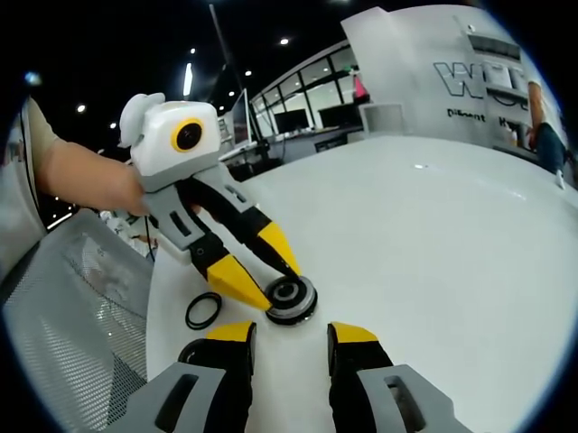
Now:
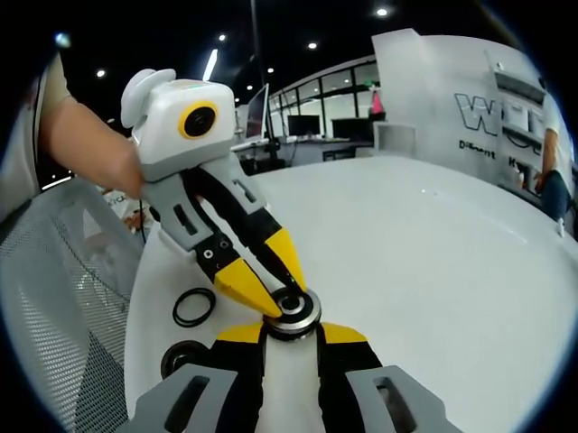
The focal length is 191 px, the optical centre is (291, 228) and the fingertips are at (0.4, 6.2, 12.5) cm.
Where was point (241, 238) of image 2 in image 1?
[237, 237]
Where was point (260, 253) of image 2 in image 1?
[255, 247]
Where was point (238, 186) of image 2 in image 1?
[230, 191]
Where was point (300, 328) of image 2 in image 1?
[295, 313]
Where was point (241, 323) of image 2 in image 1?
[234, 321]
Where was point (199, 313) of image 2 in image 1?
[208, 315]
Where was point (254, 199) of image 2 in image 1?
[244, 200]
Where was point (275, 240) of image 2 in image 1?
[268, 233]
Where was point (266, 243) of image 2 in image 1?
[260, 236]
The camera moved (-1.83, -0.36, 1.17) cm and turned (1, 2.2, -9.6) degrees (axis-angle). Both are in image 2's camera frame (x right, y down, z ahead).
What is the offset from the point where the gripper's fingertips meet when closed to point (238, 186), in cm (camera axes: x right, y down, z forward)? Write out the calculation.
Match in image 1: (230, 191)
Lens distortion: too large to triangulate
Depth by eye ≈ 14.3 cm
Right of the camera ≈ -4.1 cm
Down from the camera ≈ -3.3 cm
From the fingertips = (right, down, depth) - fingertips = (-4.1, -3.3, 14.3) - (0.4, 6.2, 12.5) = (-4.5, -9.5, 1.8) cm
Would the fingertips close on that exact spot? no
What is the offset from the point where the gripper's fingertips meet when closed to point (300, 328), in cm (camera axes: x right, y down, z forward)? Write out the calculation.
Match in image 1: (295, 313)
Lens distortion: small
With the camera's turn undone = (295, 313) rotated by (-1, -2.2, 9.6) degrees = (273, 316)
Parallax in x = 273 - 300 = -27 px
Pixels from centre = 273 - 291 = -18 px
Depth = (focal length * move right - pixels from centre * move ahead) / parallax = (191 * (-1.83) - (-18) * 1.17) / (-27) = (-349.53 - (-21.06)) / (-27) = -328.47 / (-27) = 12.2 cm
Right of the camera ≈ 0.7 cm
Down from the camera ≈ 7.1 cm
From the fingertips = (right, down, depth) - fingertips = (0.7, 7.1, 12.2) - (0.4, 6.2, 12.5) = (0.3, 0.9, -0.3) cm
Would the fingertips close on that exact spot? yes
